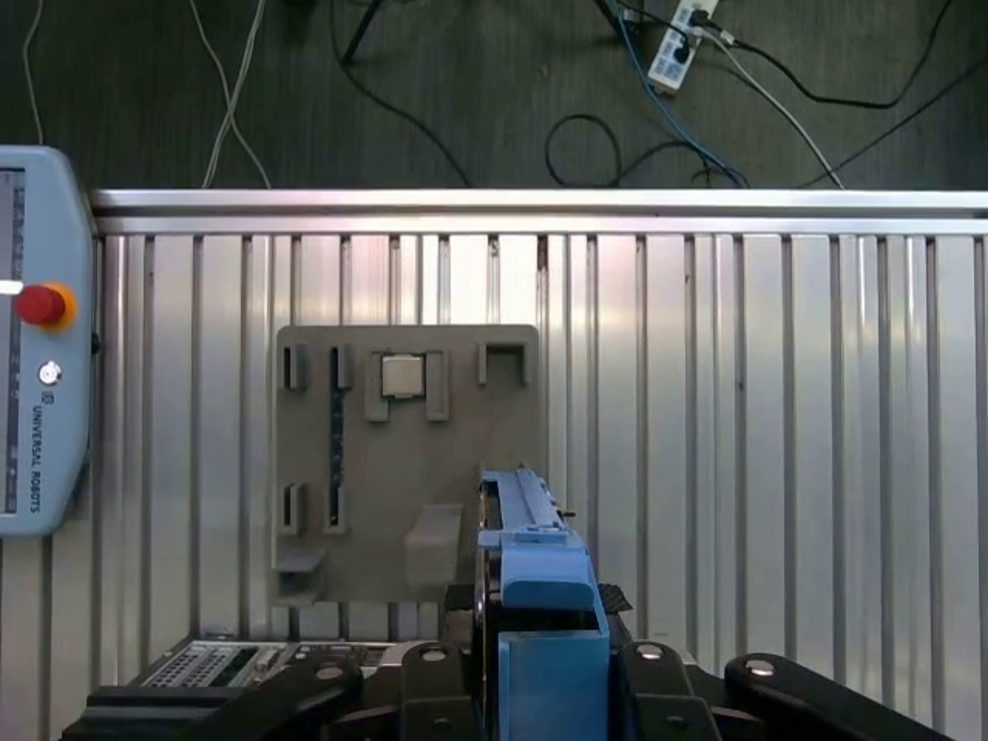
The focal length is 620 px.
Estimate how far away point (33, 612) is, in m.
0.487
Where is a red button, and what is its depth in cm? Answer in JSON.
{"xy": [39, 304], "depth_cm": 43.9}
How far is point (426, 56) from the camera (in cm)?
134.6
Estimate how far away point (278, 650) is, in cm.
46.0
